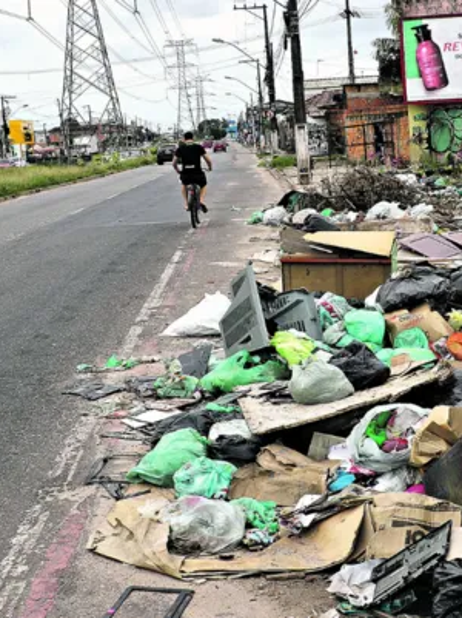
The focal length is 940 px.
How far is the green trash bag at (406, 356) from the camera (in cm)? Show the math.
Edges: (377, 357), (436, 355)
Actual size ≈ 37.8 cm
Size in the image = √((436 - 377)² + (357 - 355)²) = 59 px
Distance = focal length × actual size / size in the image = 940 × 37.8 / 59 = 602.2 cm
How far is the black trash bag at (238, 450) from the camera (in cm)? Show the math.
Edges: (207, 446), (258, 453)
Actual size ≈ 27.8 cm
Size in the image = √((258 - 207)² + (453 - 446)²) = 51 px
Distance = focal length × actual size / size in the image = 940 × 27.8 / 51 = 512.4 cm
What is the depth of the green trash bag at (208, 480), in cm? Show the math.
Edges: (173, 476), (233, 478)
Actual size ≈ 29.9 cm
Size in the image = √((233 - 173)² + (478 - 476)²) = 60 px
Distance = focal length × actual size / size in the image = 940 × 29.9 / 60 = 468.4 cm
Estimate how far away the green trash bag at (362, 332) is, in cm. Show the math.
Edges: (343, 327), (385, 327)
Actual size ≈ 31.9 cm
Size in the image = 385 - 343 = 42 px
Distance = focal length × actual size / size in the image = 940 × 31.9 / 42 = 714.0 cm
